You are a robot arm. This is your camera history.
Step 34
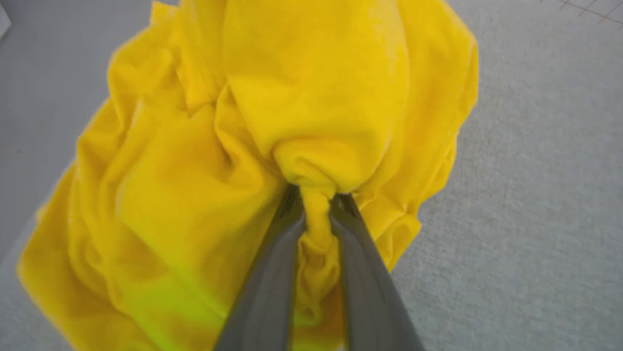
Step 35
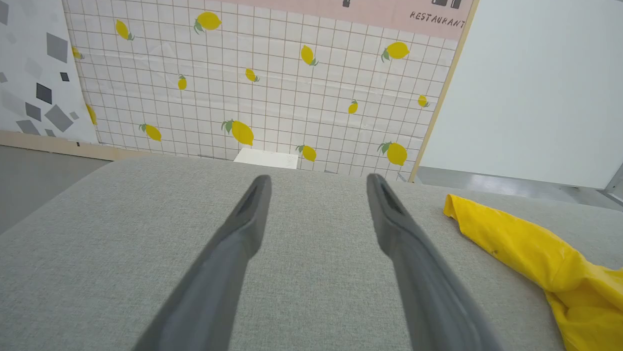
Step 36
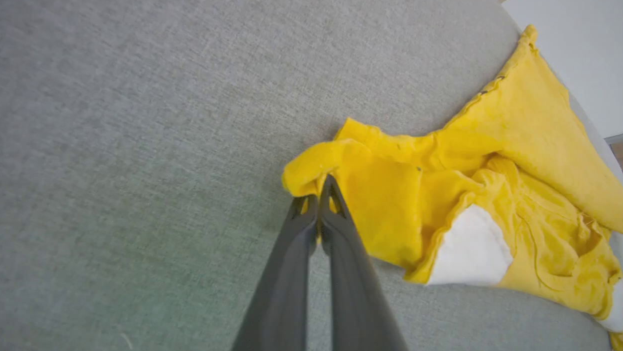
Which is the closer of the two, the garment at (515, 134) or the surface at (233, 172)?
The surface at (233, 172).
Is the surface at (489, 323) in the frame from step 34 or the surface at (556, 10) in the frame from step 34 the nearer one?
The surface at (489, 323) in the frame from step 34.
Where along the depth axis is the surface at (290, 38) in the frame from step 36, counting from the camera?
13.4 cm.
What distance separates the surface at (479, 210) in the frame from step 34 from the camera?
12.3 cm.
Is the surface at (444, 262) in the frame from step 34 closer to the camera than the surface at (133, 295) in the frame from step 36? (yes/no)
No.
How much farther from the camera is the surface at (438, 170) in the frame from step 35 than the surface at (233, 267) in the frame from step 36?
109.5 cm.
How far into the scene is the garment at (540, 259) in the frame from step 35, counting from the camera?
26.4 cm.
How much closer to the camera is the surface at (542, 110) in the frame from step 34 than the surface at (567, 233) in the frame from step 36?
8.6 cm.
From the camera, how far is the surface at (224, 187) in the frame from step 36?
11.4 cm.
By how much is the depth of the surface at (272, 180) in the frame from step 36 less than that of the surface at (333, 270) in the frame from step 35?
13.0 cm.
